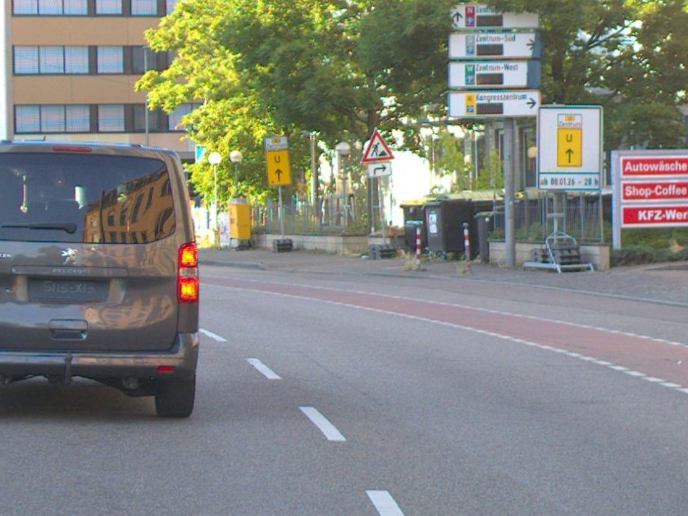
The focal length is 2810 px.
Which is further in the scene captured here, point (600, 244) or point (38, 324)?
point (600, 244)

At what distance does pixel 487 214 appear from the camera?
53.3 meters

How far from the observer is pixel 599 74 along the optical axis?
5667 centimetres

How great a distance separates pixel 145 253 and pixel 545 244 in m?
38.3

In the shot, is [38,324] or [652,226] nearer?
[38,324]

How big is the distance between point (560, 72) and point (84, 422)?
3557 cm

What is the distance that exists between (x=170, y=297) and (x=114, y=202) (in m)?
0.72

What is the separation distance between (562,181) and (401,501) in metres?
45.1

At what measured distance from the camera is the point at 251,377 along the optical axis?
22.4 meters

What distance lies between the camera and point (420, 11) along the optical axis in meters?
55.7

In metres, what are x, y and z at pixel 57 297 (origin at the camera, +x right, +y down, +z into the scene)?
(-1.84, 0.25, 18.05)

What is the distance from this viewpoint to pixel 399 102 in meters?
70.8

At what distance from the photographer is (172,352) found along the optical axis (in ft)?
59.7

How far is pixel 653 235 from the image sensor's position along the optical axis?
172 ft

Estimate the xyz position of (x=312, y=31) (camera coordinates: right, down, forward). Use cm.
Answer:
(-78, -545, 6810)

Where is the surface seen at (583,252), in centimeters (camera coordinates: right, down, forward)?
(444, -11, 5222)

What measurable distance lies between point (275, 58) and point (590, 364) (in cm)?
4631

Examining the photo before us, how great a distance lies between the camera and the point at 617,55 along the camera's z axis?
2228 inches

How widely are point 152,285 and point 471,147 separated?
160 ft

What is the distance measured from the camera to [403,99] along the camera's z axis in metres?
64.5
